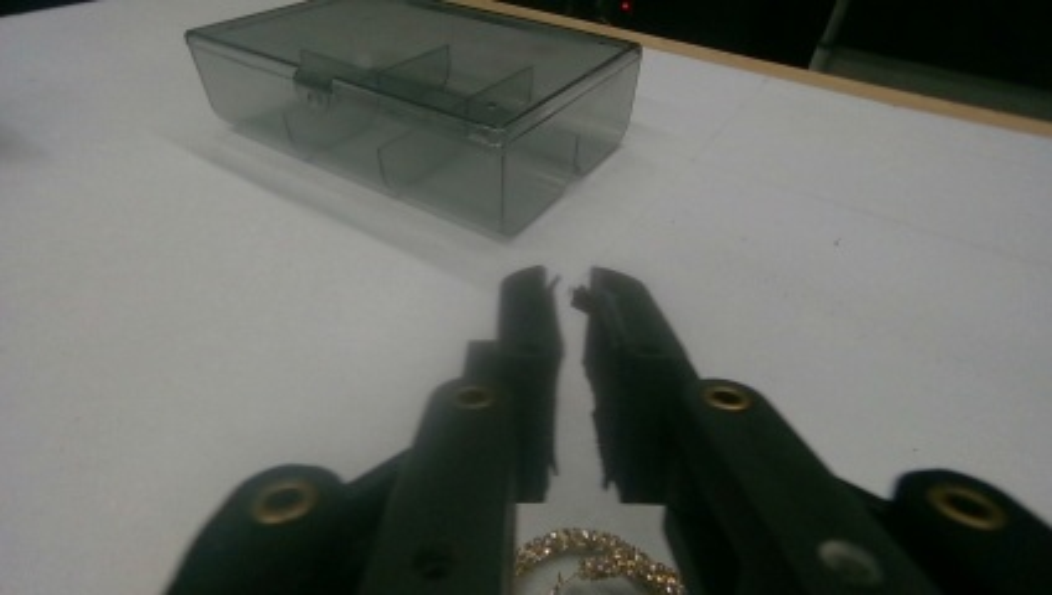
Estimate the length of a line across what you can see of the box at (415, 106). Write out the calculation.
True span ~ 20.3 cm
Edge pixels: (196, 60), (611, 148)
Apparent span = sqrt((611 - 196)**2 + (148 - 60)**2) = 424 px
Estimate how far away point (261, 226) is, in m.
0.219
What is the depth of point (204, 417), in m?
0.149
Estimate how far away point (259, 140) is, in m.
0.275
